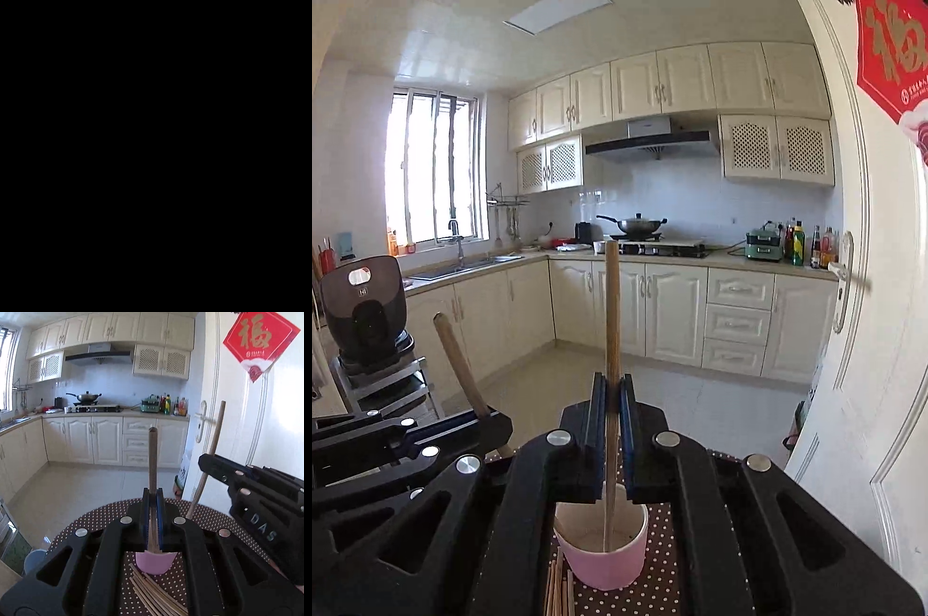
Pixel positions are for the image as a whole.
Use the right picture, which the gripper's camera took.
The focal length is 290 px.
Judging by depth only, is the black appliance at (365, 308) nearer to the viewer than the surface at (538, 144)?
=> yes
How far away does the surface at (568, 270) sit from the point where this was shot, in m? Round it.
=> It's roughly 2.08 metres from the lens.
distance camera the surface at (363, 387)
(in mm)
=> Looks like 564 millimetres.
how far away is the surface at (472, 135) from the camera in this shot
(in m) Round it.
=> Depth: 1.95 metres.
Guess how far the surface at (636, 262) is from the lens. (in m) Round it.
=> 1.82 metres.
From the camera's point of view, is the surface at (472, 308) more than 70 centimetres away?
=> yes
